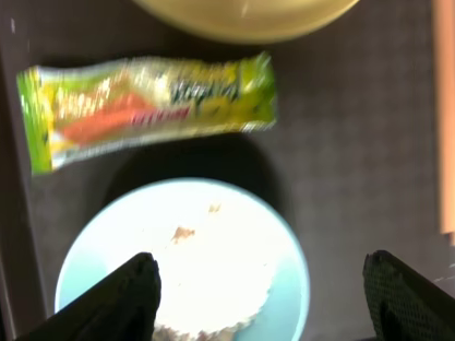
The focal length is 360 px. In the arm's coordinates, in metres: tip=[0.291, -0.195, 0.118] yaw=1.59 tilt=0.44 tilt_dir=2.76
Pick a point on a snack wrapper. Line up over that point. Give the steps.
Snack wrapper: pixel (99, 109)
Where the gripper would land: (222, 193)
Error right in the image ≈ -0.067 m
Error up in the image ≈ 0.046 m
Image right, in the arm's axes = (cos(yaw), sin(yaw)) = (cos(1.59), sin(1.59)) = (-0.019, 1.000)
Image up, in the arm's axes = (-sin(yaw), cos(yaw)) = (-1.000, -0.019)
Move = error right × image right + error up × image up = -0.067 × (-0.019, 1.000) + 0.046 × (-1.000, -0.019) = (-0.045, -0.068) m
Goal = tip + move = (0.291, -0.195) + (-0.045, -0.068) = (0.246, -0.263) m
Length of the move = √((-0.045)² + (-0.068)²) = 0.082 m
Lined up before the move (within 0.02 m)? 0.082 ≥ 0.02, so no
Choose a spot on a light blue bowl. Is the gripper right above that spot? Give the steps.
Light blue bowl: pixel (136, 219)
Where the gripper would land: (222, 193)
Error right in the image ≈ -0.047 m
Error up in the image ≈ -0.015 m
Image right, in the arm's axes = (cos(yaw), sin(yaw)) = (cos(1.59), sin(1.59)) = (-0.019, 1.000)
Image up, in the arm's axes = (-sin(yaw), cos(yaw)) = (-1.000, -0.019)
Move = error right × image right + error up × image up = -0.047 × (-0.019, 1.000) + (-0.015) × (-1.000, -0.019) = (0.016, -0.047) m
Goal = tip + move = (0.291, -0.195) + (0.016, -0.047) = (0.307, -0.242) m
Length of the move = √(0.016² + (-0.047)²) = 0.050 m
Lined up (within 0.02 m)? 0.050 ≥ 0.02, so no
